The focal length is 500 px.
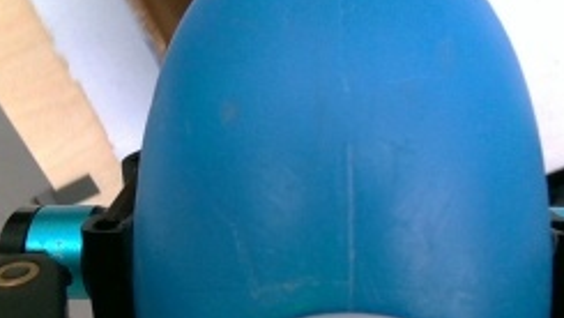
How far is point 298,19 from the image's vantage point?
7.1 cm

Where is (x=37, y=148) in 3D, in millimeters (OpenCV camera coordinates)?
(-226, -10, 453)

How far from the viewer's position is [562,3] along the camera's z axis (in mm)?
384

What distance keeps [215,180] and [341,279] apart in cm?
2.1

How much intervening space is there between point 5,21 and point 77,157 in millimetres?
129

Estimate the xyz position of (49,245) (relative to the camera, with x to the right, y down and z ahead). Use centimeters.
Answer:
(-4.0, 1.5, 8.3)

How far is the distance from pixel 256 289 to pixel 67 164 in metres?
0.440

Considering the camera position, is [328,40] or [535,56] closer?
[328,40]

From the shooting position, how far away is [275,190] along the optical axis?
0.216 feet

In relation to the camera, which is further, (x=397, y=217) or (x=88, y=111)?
(x=88, y=111)

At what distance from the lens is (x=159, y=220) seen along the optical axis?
0.071 meters

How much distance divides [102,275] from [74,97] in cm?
38.6

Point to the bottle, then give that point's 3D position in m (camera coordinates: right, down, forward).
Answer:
(344, 146), at (0.008, -0.002, 0.066)

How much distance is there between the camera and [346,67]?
69 mm

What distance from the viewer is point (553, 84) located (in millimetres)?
403

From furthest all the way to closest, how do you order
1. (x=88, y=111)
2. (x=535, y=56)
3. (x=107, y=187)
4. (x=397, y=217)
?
(x=107, y=187) > (x=88, y=111) > (x=535, y=56) > (x=397, y=217)

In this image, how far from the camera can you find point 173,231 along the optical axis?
0.227 ft

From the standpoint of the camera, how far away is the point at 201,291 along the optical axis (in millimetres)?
66
